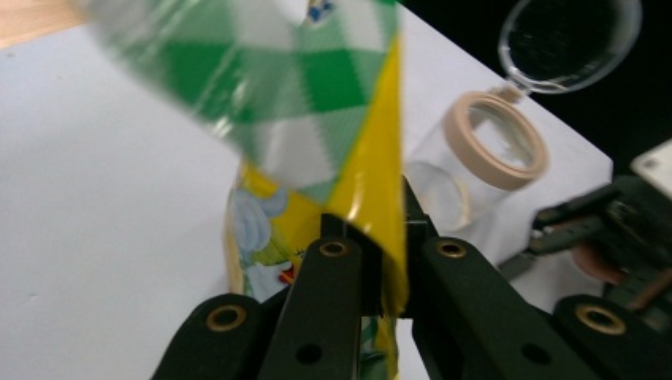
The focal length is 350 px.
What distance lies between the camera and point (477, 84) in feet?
1.472

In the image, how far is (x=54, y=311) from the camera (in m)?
0.178

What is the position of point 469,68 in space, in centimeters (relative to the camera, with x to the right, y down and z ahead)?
(18.2, -16.5, 46.5)

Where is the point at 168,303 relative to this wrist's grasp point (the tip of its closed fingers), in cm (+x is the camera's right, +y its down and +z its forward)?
(-10.7, 6.4, 8.7)

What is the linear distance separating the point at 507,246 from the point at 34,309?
0.346 metres

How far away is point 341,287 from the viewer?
0.212 feet

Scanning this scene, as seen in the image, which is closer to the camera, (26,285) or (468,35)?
(26,285)

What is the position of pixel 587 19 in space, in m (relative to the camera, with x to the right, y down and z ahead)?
(0.175, -0.119, 0.237)

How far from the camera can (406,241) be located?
0.282 feet

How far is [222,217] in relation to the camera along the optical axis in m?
0.237

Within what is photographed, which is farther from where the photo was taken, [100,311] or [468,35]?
[468,35]

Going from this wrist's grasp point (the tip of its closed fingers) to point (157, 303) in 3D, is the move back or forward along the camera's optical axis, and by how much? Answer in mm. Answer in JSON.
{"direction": "forward", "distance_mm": 85}

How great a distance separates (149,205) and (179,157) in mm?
43

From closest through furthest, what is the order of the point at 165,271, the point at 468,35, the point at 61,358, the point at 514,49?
the point at 61,358
the point at 165,271
the point at 514,49
the point at 468,35

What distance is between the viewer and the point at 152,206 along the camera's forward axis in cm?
22.4

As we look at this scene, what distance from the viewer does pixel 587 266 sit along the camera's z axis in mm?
272

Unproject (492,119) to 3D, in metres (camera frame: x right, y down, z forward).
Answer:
(0.125, -0.057, 0.274)

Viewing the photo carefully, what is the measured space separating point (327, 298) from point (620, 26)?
286 mm

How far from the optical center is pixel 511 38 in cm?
25.2

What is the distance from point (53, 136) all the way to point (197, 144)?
0.291 feet

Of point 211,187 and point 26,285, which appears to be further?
point 211,187

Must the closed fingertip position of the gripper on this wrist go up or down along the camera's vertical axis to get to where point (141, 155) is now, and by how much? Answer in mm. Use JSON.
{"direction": "up", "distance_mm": 26}

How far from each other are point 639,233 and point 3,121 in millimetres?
410

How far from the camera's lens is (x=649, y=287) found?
0.680 ft

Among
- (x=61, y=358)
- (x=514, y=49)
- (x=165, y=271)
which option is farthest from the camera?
(x=514, y=49)

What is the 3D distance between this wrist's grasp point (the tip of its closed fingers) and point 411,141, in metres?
0.250

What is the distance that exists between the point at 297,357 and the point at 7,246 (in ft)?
0.721
